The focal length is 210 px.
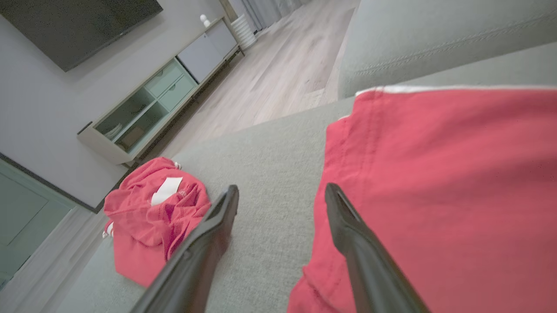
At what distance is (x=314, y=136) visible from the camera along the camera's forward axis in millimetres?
253

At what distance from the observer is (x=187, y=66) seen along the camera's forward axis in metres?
2.042

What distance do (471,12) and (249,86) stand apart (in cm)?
165.9

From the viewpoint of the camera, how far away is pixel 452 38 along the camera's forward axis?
0.308 meters

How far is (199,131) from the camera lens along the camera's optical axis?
67.69 inches

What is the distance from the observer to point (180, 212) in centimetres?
23.1

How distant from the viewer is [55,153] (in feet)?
5.140

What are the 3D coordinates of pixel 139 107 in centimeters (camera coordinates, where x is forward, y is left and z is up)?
(191.1, 126.0, 60.4)

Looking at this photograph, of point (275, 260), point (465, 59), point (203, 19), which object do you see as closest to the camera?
point (275, 260)

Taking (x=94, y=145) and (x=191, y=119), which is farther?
(x=191, y=119)

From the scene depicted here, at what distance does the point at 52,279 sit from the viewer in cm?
141.3

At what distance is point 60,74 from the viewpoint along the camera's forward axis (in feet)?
5.218

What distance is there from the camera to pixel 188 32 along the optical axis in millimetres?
2456

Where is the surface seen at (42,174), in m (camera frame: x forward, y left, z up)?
(1.507, 1.746, -0.003)

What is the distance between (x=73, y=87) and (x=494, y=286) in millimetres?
2457

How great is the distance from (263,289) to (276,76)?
1658 mm

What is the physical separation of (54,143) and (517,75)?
7.781 ft

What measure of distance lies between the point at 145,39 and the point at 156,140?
0.996 meters

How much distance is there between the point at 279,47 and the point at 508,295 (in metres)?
2.412

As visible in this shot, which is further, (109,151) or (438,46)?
(109,151)

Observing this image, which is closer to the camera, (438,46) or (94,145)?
(438,46)

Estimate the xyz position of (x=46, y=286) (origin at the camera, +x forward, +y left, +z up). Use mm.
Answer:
(1395, 1617, -784)

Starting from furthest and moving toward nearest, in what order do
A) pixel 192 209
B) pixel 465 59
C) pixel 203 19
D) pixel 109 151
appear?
1. pixel 203 19
2. pixel 109 151
3. pixel 465 59
4. pixel 192 209
